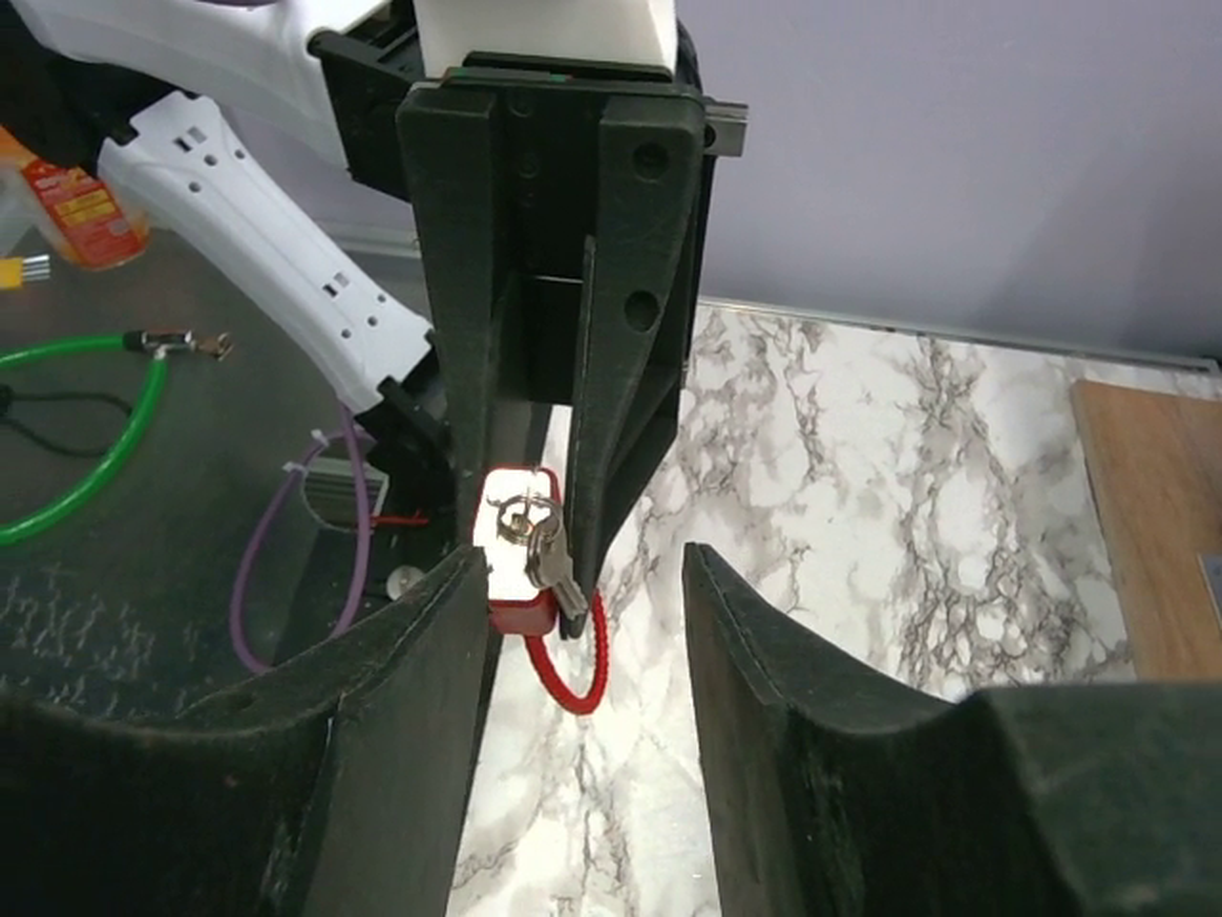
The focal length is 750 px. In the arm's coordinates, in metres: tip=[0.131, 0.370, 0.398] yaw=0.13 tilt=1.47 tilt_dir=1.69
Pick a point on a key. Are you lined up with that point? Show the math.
Key: at (548, 558)
Going straight down, the gripper lands at: (578, 624)
Gap right in the picture ~ -0.007 m
Gap up in the picture ~ 0.008 m
Picture right, in the arm's axes = (cos(yaw), sin(yaw)) = (cos(0.13), sin(0.13)) = (0.992, 0.130)
Picture up, in the arm's axes = (-sin(yaw), cos(yaw)) = (-0.130, 0.992)
Move = gap right * picture right + gap up * picture up = -0.007 * (0.992, 0.130) + 0.008 * (-0.130, 0.992) = (-0.008, 0.007) m
New position = tip + move = (0.131, 0.370) + (-0.008, 0.007) = (0.123, 0.377) m
Distance to move = sqrt((-0.008)**2 + 0.007**2) = 0.011 m
Lined up (within 0.02 m)? 0.011 < 0.02, so yes
